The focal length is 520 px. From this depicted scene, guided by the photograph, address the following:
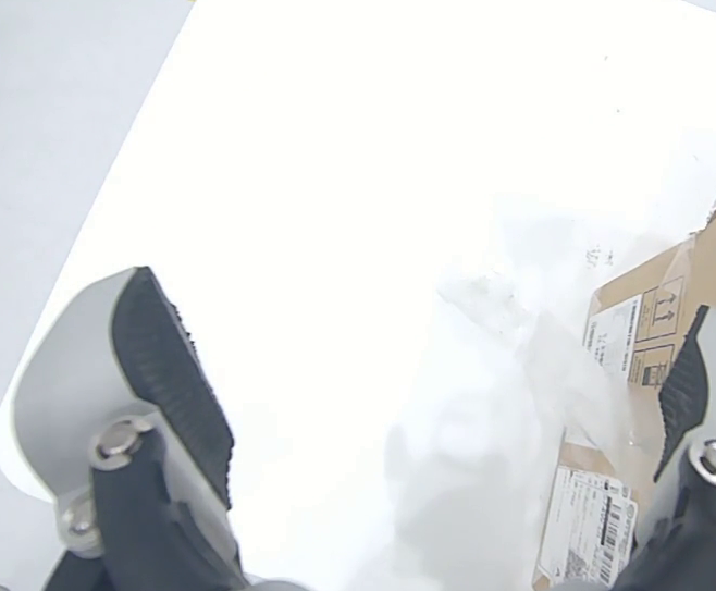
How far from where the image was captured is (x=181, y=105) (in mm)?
459

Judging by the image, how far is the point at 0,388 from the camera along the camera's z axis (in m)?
1.059

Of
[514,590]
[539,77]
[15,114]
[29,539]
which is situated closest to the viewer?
[514,590]

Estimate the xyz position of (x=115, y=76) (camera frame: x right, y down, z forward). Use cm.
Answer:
(-51.9, -47.0, 116.7)

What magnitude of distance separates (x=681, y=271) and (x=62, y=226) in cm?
115.4

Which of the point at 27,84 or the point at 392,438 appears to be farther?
the point at 27,84

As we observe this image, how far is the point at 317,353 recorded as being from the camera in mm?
416

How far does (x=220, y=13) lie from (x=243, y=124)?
0.368 ft

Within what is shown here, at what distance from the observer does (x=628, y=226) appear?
1.368 feet

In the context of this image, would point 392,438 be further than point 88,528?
Yes

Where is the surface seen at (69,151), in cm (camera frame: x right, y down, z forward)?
(-59.7, -29.8, 114.2)

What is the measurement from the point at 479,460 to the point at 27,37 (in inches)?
52.65

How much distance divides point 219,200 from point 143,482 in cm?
38.2

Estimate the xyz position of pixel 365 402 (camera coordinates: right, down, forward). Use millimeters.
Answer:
(6, 82, 407)

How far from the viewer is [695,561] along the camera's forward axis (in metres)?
0.067

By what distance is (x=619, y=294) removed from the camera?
0.353 metres

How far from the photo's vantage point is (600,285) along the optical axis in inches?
16.13

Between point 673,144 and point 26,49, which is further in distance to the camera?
point 26,49

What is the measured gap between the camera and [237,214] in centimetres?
43.9

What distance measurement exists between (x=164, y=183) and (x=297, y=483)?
263 mm

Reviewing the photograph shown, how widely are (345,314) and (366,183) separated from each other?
0.111 m

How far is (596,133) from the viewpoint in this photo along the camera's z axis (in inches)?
17.07

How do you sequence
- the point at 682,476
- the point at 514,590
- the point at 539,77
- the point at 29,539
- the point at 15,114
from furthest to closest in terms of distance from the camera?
the point at 15,114 → the point at 29,539 → the point at 539,77 → the point at 514,590 → the point at 682,476
